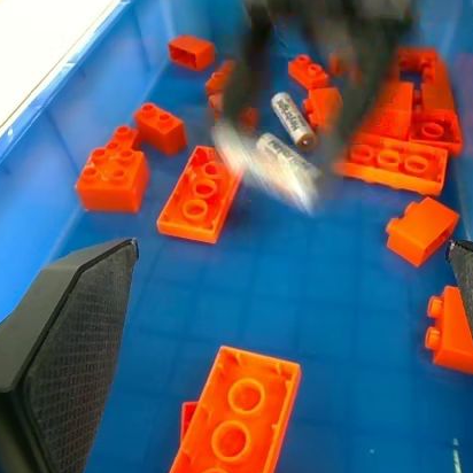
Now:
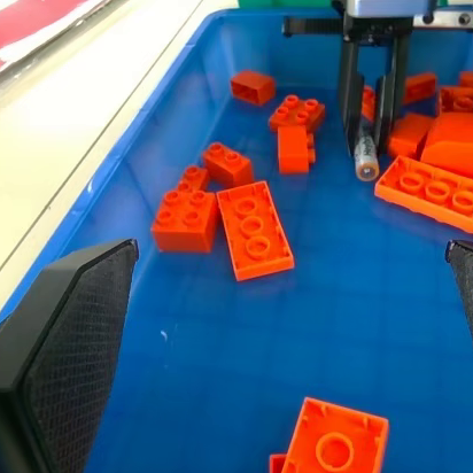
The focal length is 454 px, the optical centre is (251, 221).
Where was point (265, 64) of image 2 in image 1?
[205, 29]
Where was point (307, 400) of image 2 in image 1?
[222, 348]
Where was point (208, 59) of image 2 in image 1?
[144, 19]
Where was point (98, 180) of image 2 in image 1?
[15, 130]
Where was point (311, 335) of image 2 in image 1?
[235, 292]
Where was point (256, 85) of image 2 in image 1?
[195, 50]
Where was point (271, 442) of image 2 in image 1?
[186, 392]
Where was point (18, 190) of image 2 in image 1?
out of view
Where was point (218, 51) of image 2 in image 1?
[156, 12]
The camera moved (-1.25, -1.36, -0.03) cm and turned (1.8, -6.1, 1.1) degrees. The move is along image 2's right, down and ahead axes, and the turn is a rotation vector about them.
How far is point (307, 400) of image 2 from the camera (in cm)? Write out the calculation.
Match in image 1: (222, 348)
Lens distortion: small
Corrected for the turn = (222, 348) rotated by (-1.8, 6.1, -1.1) degrees = (273, 363)
Disparity in y = 363 − 400 = -37 px
Pixels from centre = 363 − 221 = 142 px
Depth = (focal length × move down − pixels from centre × move ahead) / disparity = (454 × (-1.36) − 142 × (-0.03)) / (-37) = (-617.44 − (-4.26)) / (-37) = -613.18 / (-37) = 16.6 cm
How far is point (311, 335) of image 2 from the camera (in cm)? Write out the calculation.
Match in image 1: (235, 292)
Lens distortion: small
Corrected for the turn = (235, 292) rotated by (-1.8, 6.1, -1.1) degrees = (285, 307)
Disparity in y = 307 − 335 = -28 px
Pixels from centre = 307 − 221 = 86 px
Depth = (focal length × move down − pixels from centre × move ahead) / disparity = (454 × (-1.36) − 86 × (-0.03)) / (-28) = (-617.44 − (-2.58)) / (-28) = -614.86 / (-28) = 22.0 cm
